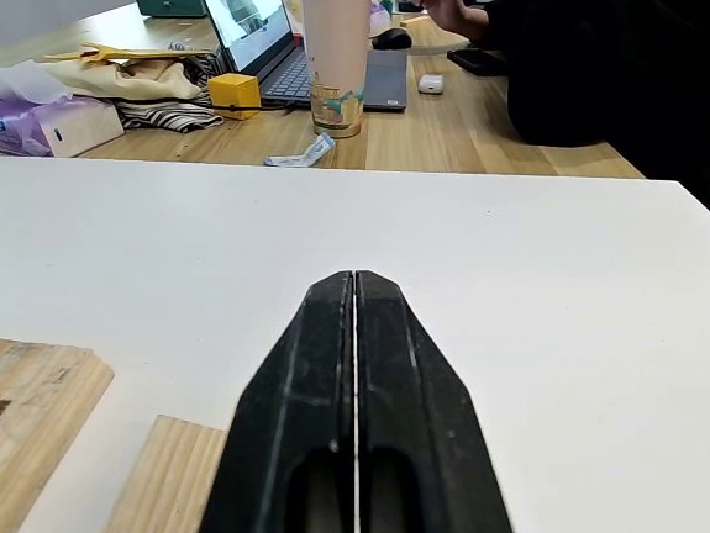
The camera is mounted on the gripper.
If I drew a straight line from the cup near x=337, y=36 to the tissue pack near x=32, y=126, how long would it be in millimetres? 344 millimetres
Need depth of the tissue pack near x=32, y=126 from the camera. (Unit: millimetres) 398 millimetres
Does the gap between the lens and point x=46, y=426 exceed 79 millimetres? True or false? True
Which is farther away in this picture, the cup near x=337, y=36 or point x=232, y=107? Point x=232, y=107
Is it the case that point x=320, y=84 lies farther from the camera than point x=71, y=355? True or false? True
